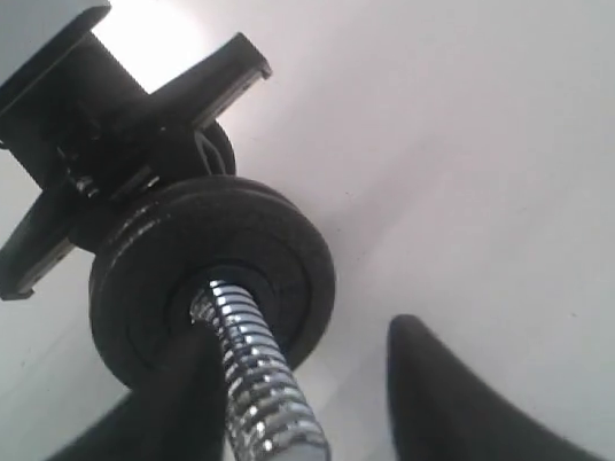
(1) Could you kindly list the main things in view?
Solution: In view are a black disc-like object with bar-shaped parts behind it, a shiny ridged metal rod, blurred dark shapes at the bottom edge, and a pale grey surface.
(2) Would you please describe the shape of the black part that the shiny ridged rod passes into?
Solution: It is round, like a thick disc.
(3) I'd like the distance from the camera to the black plate at [278, 249].
Solution: 19.6 cm
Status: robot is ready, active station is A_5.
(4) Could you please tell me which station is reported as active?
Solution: The active station is A_5.
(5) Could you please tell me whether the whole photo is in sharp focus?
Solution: No, the dark shapes along the bottom edge are noticeably blurred.
(6) How far away does the spot at [298, 155] sit from the point where this was shot?
Solution: 36.9 cm
